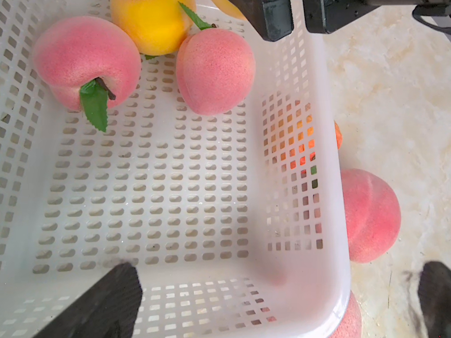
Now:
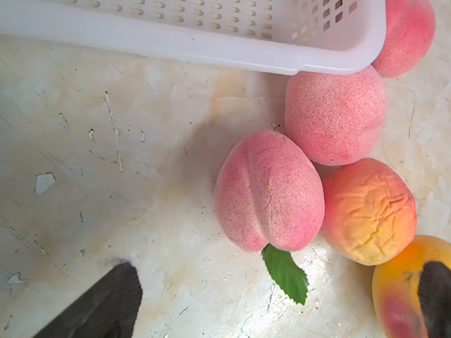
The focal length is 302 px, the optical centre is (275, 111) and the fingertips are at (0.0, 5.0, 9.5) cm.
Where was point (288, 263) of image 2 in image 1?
out of view
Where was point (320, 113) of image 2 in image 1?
out of view
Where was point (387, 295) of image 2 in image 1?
out of view
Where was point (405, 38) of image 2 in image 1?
[373, 240]
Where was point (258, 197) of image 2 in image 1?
out of view
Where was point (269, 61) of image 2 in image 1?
out of view
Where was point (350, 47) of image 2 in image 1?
[318, 310]
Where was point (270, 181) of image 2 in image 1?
out of view
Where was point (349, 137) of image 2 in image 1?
out of view
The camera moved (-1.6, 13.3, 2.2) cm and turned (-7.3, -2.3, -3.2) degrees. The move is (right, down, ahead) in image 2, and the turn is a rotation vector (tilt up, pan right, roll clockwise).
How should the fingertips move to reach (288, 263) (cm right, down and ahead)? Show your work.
In image 1: out of view, so can't triangulate
Depth ~ 18.3 cm
Right of the camera ~ 0.8 cm
Down from the camera ~ 8.6 cm
Offset = (right, down, depth) - fingertips = (0.8, 8.6, 18.3) - (0.0, 5.0, 9.5) = (0.8, 3.6, 8.8) cm
Between the fingers? no
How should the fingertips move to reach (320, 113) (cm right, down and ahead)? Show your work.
In image 1: out of view, so can't triangulate
Depth ~ 20.8 cm
Right of the camera = (x - centre x) * depth / focal length = (320 - 275) * 20.8 / 302 = 3.1 cm
Down from the camera = (y - centre y) * depth / focal length = (113 - 111) * 20.8 / 302 = 0.1 cm
Offset = (right, down, depth) - fingertips = (3.1, 0.1, 20.8) - (0.0, 5.0, 9.5) = (3.1, -4.9, 11.3) cm
Between the fingers? no
